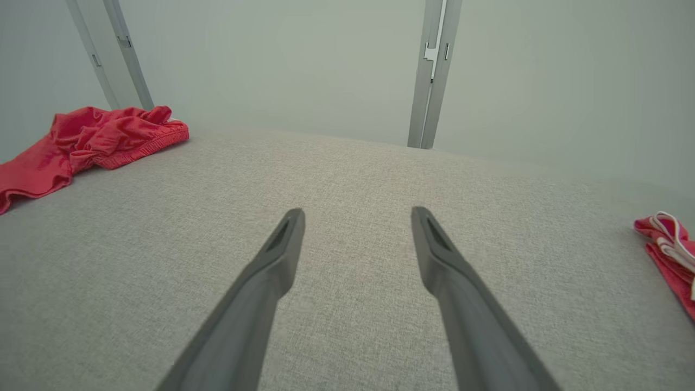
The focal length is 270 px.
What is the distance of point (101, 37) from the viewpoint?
0.722 metres

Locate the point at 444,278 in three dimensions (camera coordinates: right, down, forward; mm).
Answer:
(29, 26, 79)

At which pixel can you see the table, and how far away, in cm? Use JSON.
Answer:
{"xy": [353, 163], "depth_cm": 37.9}

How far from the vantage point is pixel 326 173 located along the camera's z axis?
35.4cm

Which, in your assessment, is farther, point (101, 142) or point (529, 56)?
point (529, 56)

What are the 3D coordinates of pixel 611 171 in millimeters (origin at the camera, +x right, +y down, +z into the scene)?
(641, -52, 618)

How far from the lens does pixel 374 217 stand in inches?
11.09

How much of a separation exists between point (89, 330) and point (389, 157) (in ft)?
1.212

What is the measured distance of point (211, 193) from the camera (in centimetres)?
31.8

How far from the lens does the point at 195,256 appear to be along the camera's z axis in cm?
24.4

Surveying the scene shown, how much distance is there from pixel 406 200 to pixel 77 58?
1.049 metres

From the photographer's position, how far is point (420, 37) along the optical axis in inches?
23.23

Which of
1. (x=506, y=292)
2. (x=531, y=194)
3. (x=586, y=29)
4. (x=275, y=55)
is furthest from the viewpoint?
(x=275, y=55)

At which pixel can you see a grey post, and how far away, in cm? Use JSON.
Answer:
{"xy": [434, 71], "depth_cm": 62.2}

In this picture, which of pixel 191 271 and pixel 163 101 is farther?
pixel 163 101

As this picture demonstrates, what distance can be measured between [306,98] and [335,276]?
621mm

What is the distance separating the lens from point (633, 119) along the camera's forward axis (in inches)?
21.54

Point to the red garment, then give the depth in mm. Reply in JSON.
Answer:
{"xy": [93, 138], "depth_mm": 340}

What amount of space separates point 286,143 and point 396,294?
0.308 meters

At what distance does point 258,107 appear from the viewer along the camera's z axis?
31.11 inches
